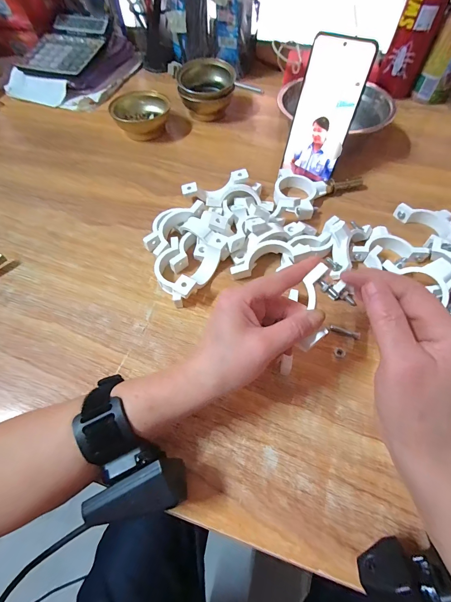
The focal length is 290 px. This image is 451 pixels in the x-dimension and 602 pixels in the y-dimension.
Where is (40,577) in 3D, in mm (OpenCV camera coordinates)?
(-543, 809, 862)

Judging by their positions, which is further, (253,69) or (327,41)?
(253,69)

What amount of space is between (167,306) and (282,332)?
0.16m

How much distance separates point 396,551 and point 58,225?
1.546ft

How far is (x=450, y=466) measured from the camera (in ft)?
0.54

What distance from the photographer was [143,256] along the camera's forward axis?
364 millimetres

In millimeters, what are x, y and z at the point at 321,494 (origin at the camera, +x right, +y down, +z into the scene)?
(76, 153, 232)

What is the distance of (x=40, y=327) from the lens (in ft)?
1.04

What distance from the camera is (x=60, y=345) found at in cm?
30.4

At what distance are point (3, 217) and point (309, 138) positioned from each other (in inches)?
17.08

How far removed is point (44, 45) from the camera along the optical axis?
0.58 metres

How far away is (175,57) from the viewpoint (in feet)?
2.03

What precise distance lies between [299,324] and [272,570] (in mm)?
870

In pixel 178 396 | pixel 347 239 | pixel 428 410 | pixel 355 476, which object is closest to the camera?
pixel 428 410

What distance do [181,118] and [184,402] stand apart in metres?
0.49

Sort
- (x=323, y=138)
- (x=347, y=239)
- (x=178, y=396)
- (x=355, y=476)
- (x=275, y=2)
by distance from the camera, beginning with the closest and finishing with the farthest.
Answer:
1. (x=178, y=396)
2. (x=355, y=476)
3. (x=347, y=239)
4. (x=323, y=138)
5. (x=275, y=2)

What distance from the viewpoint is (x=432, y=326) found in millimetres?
175

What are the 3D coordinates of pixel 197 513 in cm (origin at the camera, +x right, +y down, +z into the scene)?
(-2.2, 16.5, 22.8)

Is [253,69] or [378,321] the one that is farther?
[253,69]

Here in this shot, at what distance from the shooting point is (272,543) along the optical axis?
0.22m

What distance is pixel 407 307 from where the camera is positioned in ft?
0.60

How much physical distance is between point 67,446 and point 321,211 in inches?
15.04

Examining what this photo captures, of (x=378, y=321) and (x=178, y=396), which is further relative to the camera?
(x=178, y=396)
